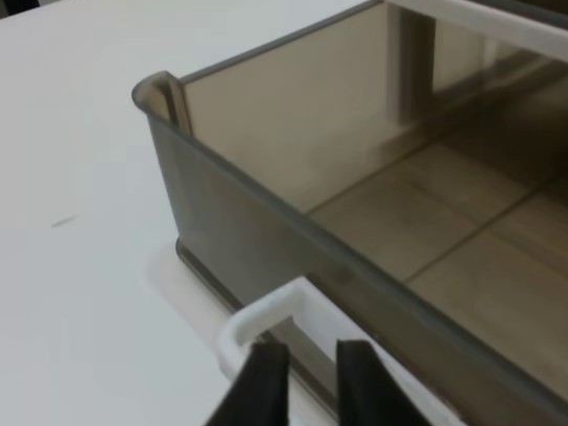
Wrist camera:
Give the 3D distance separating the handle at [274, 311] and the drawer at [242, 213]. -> 1.5 inches
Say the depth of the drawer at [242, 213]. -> 8.3 inches
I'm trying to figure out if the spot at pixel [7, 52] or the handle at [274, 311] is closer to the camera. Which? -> the handle at [274, 311]
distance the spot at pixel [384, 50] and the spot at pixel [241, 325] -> 7.3 inches
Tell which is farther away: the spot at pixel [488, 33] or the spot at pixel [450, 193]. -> the spot at pixel [450, 193]
